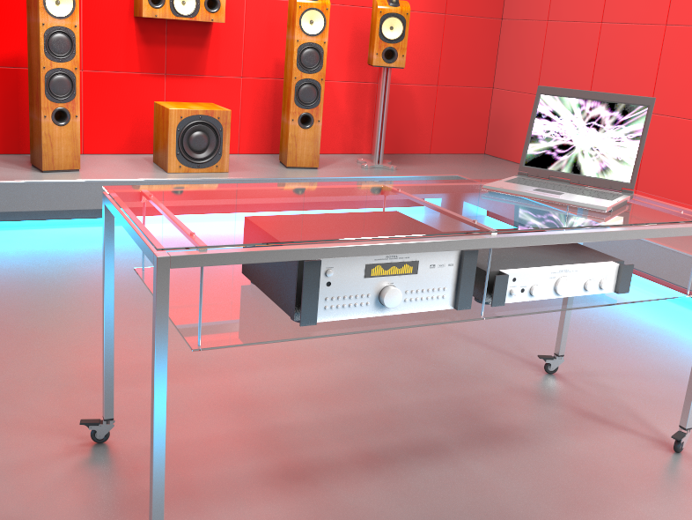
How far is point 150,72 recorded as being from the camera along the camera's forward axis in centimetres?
472

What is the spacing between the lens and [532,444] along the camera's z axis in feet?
7.39

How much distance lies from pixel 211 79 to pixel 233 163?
0.58m

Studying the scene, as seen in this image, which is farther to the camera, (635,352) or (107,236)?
(635,352)

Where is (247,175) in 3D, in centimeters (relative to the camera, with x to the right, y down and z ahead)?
(-56, -48, 444)

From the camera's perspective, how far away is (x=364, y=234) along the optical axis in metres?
1.62

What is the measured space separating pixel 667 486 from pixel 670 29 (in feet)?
10.5

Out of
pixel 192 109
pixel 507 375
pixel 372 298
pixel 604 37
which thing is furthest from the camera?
pixel 604 37

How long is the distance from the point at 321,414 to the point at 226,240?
3.17 feet

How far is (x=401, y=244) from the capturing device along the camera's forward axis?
1642 millimetres

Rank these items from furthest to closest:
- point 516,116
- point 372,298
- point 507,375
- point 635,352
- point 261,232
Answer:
point 516,116 > point 635,352 > point 507,375 > point 372,298 > point 261,232

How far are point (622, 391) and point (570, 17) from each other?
3261 millimetres

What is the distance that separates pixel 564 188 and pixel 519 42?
3695 millimetres

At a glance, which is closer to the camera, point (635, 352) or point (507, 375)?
point (507, 375)

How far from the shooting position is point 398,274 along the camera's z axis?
1.71 metres

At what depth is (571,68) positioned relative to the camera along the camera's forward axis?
203 inches

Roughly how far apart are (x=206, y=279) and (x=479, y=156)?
14.1 ft

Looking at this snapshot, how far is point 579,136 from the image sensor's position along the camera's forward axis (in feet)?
7.53

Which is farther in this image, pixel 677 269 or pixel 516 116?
pixel 516 116

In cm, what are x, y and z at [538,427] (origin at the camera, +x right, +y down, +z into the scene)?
(57, 50, 235)

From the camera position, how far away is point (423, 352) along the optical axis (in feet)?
9.26

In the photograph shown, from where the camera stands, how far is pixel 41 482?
6.10ft

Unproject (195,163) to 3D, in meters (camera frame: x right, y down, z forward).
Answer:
(-0.91, -0.58, 4.69)
